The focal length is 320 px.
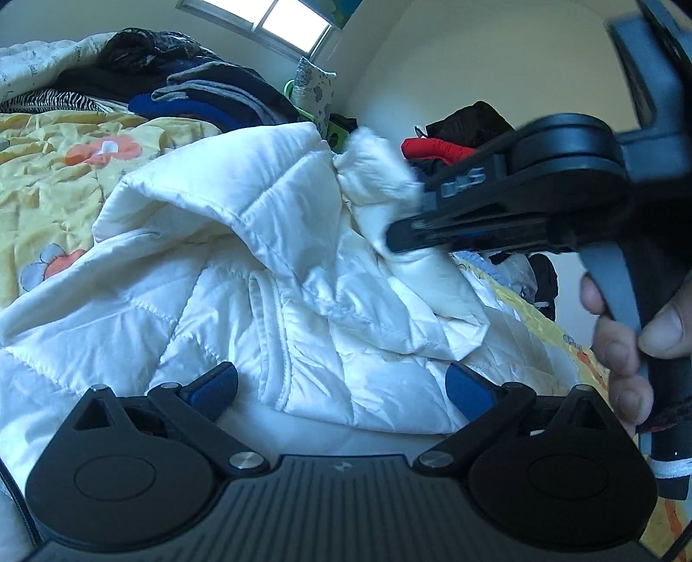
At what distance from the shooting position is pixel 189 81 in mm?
427

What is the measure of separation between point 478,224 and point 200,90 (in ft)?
1.677

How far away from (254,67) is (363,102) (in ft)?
3.375

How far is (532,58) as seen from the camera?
1563 mm

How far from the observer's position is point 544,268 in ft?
5.612

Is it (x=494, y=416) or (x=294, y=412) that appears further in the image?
(x=294, y=412)

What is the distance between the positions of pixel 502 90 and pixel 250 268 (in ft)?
7.849

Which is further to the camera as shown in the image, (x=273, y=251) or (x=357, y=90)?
(x=357, y=90)

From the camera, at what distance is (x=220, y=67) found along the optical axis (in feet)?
1.400

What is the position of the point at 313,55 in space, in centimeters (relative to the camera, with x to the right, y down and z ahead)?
(-21.3, -167.9, 189.6)

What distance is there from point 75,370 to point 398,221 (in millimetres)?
160

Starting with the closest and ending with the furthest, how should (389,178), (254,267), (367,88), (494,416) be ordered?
1. (494,416)
2. (389,178)
3. (254,267)
4. (367,88)

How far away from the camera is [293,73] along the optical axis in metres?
1.903

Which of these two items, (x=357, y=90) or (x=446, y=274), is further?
(x=357, y=90)

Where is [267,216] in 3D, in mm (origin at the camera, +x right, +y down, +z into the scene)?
(-30, -28, 123)

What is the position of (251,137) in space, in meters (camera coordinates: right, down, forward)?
(-0.045, -0.075, 0.144)

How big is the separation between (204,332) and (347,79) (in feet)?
9.011

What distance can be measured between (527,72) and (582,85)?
41.2 cm

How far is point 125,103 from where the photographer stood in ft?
1.433

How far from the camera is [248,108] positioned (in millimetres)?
433

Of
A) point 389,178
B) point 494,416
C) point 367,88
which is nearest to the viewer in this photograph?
point 494,416

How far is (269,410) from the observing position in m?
0.124

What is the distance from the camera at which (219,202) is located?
113 mm
